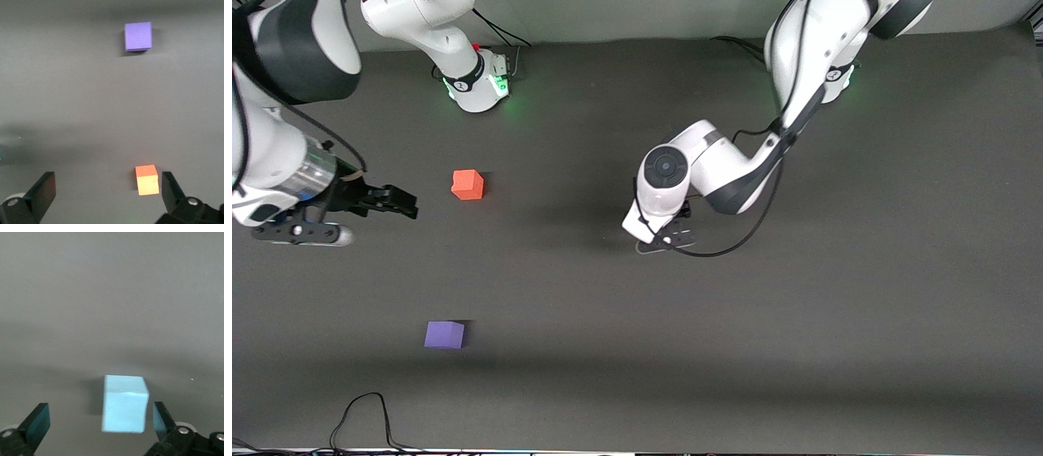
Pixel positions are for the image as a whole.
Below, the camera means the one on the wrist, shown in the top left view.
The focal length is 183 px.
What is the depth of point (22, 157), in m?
0.590
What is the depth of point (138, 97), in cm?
54.3
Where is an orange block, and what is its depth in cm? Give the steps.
Location: (147, 179)
Edges: (145, 165), (149, 194)
Size in the image = √((149 − 145)² + (194 − 165)²) = 29 px
Real size ≈ 8.7 cm
Depth = focal length × real size / size in the image = 183 × 8.7 / 29 = 54.9 cm
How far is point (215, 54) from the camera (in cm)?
51.5
